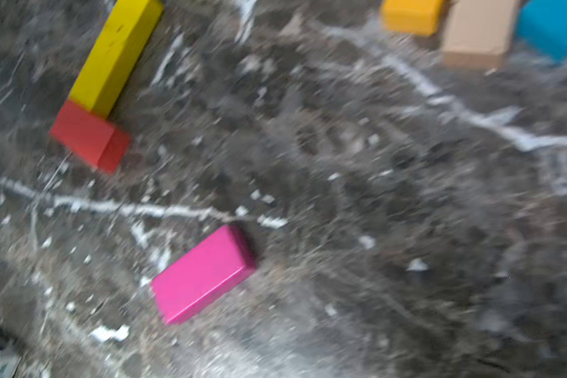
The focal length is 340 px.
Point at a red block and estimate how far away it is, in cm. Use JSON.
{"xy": [89, 135], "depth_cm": 24.4}
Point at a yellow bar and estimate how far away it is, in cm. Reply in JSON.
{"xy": [115, 50], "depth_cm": 25.0}
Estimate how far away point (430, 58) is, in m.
0.190
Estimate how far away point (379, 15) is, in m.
0.203
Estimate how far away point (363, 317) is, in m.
0.181
